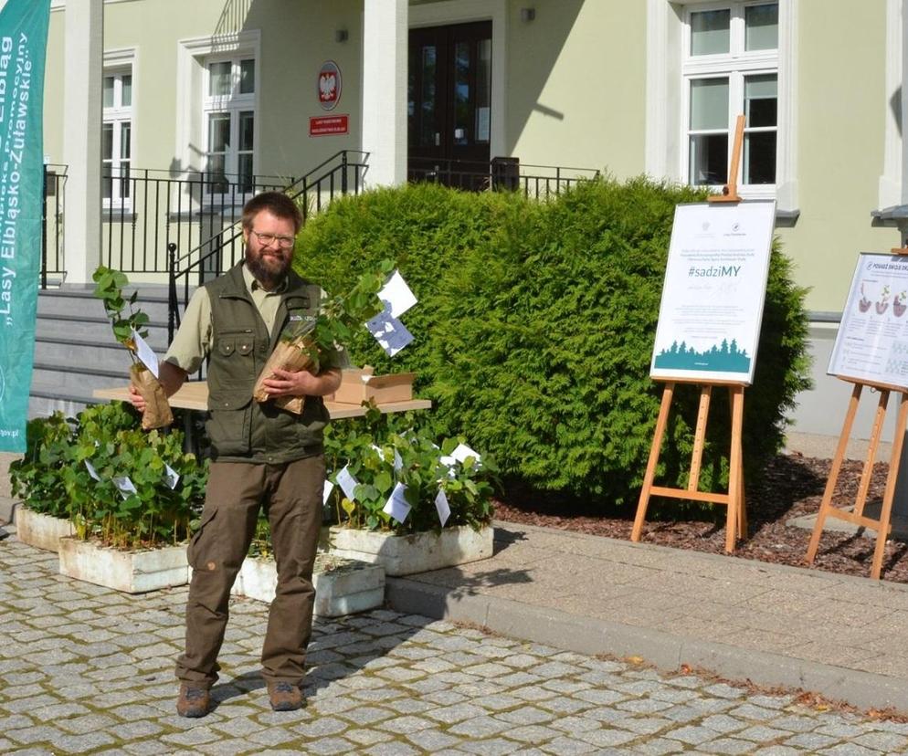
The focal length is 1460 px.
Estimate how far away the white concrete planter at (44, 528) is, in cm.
839.8
